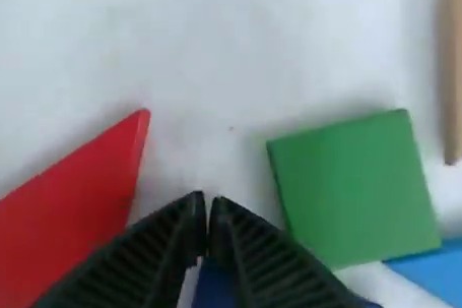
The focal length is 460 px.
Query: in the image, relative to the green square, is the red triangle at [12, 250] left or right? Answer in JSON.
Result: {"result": "left"}
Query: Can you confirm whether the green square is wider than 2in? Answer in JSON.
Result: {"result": false}
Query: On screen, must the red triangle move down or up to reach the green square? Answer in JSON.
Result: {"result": "up"}
